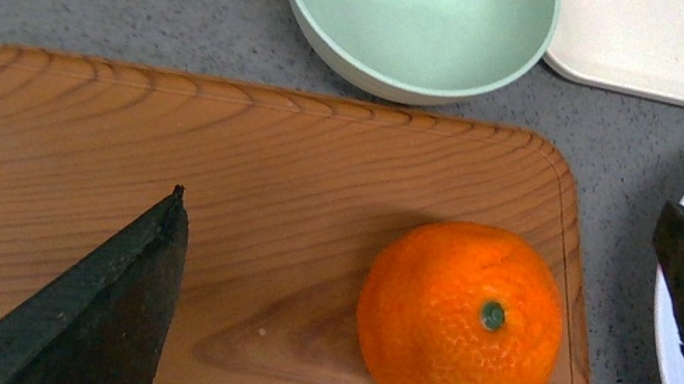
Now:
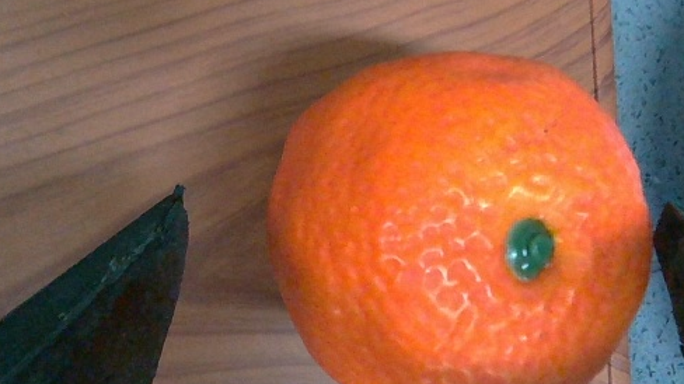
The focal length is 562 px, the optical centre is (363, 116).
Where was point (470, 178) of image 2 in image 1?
[464, 278]
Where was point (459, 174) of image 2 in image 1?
[459, 275]
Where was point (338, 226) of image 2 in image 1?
[401, 298]
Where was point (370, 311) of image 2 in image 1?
[415, 339]
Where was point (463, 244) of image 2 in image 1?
[459, 308]
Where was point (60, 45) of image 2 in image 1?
[252, 203]
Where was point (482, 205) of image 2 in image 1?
[470, 291]
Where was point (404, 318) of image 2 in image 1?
[430, 342]
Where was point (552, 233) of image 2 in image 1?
[504, 309]
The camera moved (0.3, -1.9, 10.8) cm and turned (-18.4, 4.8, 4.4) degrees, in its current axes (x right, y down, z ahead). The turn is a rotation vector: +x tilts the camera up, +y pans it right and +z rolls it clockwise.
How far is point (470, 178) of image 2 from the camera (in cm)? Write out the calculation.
Same point in image 1: (464, 278)
Lens distortion: small
With the camera's turn undone = (464, 278) rotated by (18.4, -4.8, -4.4) degrees = (418, 87)
Disparity in y = 87 − 178 = -91 px
Pixels from centre = 87 − 116 = -29 px
Depth = (focal length × move down − pixels from centre × move ahead) / disparity = (562 × (-1.9) − (-29) × 10.8) / (-91) = (-1067.8 − (-313.2)) / (-91) = -754.6 / (-91) = 8.3 cm
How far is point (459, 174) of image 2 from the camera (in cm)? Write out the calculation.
Same point in image 1: (459, 275)
Lens distortion: small
With the camera's turn undone = (459, 275) rotated by (18.4, -4.8, -4.4) degrees = (413, 84)
Disparity in y = 84 − 174 = -90 px
Pixels from centre = 84 − 116 = -32 px
Depth = (focal length × move down − pixels from centre × move ahead) / disparity = (562 × (-1.9) − (-32) × 10.8) / (-90) = (-1067.8 − (-345.6)) / (-90) = -722.2 / (-90) = 8.0 cm
